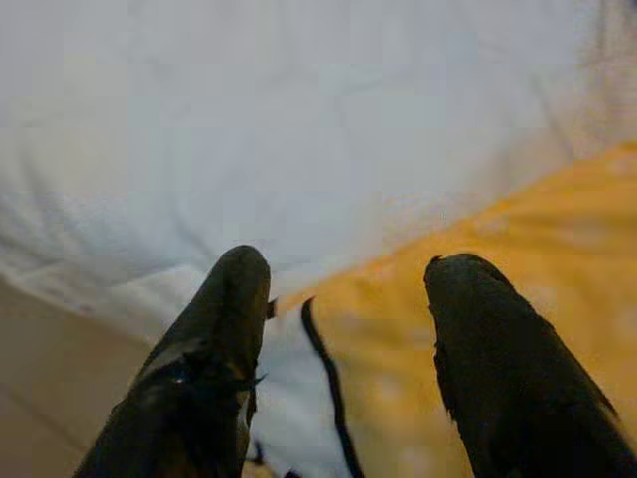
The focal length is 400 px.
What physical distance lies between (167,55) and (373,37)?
127mm

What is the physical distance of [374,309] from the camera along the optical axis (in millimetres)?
179

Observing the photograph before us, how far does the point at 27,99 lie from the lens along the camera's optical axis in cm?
26.1

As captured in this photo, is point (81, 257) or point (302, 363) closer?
point (302, 363)

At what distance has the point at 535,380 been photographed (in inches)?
2.39

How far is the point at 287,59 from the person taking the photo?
0.784ft

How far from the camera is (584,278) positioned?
6.11 inches

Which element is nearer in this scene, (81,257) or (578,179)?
(578,179)

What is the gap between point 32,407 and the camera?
33.10 inches

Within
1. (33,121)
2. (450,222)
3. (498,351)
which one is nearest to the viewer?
(498,351)

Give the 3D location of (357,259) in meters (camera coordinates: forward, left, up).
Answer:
(0.193, -0.019, -0.011)

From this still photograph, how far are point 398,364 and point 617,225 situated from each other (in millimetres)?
103

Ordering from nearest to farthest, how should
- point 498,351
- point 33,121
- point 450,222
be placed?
point 498,351
point 450,222
point 33,121

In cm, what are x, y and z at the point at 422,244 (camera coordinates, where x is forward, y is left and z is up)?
(18.9, -4.9, -0.4)

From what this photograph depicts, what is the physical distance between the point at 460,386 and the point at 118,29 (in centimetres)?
30.3

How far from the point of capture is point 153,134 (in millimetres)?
230

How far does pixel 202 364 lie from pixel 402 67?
21.1 centimetres

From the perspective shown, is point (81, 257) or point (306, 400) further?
point (81, 257)

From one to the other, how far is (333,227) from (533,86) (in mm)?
131

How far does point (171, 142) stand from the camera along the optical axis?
8.97 inches

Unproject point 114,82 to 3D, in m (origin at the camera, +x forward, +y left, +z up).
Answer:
(0.248, 0.126, 0.095)

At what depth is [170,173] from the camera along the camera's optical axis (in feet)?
0.73

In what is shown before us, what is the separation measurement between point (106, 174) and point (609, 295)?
247 millimetres
